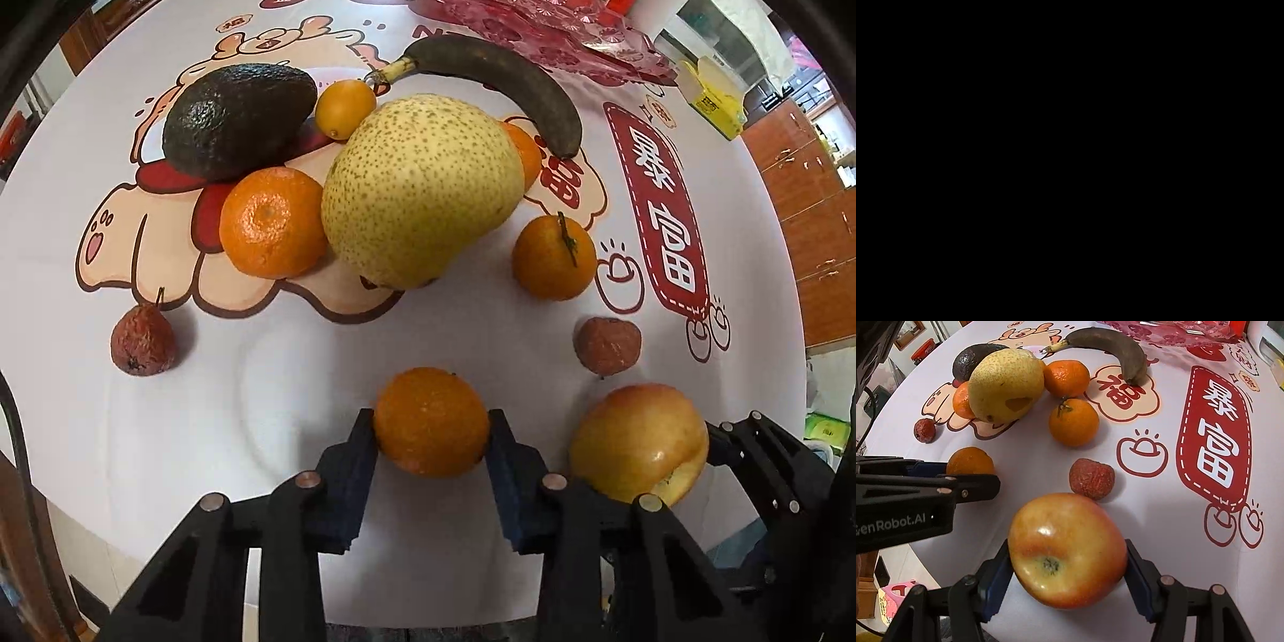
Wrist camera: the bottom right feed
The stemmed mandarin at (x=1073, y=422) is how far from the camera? 129 mm
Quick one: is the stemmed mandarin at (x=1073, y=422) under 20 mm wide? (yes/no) no
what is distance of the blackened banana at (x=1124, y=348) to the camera 164 mm
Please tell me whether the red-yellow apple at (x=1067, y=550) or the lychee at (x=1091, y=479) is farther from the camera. the lychee
